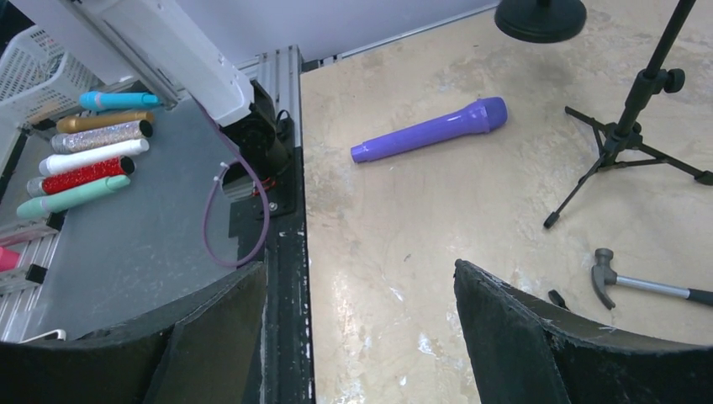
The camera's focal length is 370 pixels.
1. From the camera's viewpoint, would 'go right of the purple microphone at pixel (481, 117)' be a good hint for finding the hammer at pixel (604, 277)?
yes
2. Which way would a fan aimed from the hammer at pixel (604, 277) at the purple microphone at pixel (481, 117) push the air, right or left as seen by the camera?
left
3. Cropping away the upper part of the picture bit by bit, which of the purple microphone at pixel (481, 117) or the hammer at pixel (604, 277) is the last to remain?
the hammer
